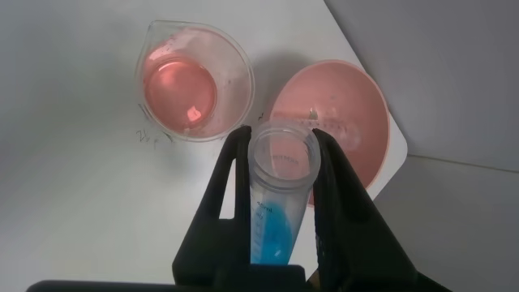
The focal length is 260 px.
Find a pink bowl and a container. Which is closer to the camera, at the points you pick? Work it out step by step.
Pink bowl: at (330, 97), depth ≈ 31.2 cm
Container: at (193, 71), depth ≈ 27.0 cm
Compare the depths: 27.0 < 31.2
Answer: container
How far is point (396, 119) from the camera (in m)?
0.390
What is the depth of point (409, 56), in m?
0.296
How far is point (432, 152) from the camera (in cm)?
38.9
